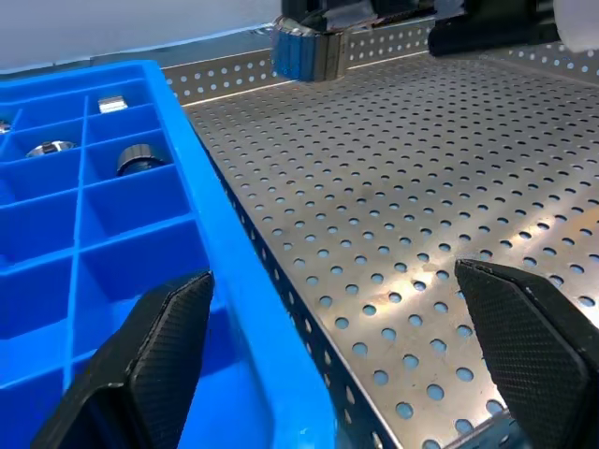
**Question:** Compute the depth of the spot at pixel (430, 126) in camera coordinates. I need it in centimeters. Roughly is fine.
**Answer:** Somewhere near 35 centimeters.

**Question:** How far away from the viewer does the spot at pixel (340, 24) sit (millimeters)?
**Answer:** It's about 179 millimeters away.

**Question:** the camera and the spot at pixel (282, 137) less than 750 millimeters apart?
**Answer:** yes

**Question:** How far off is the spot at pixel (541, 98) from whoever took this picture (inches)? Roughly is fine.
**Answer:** About 15 inches from the camera.

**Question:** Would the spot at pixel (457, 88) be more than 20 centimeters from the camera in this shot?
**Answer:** yes

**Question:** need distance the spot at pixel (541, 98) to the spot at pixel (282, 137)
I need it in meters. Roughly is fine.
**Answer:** Just about 0.28 meters.

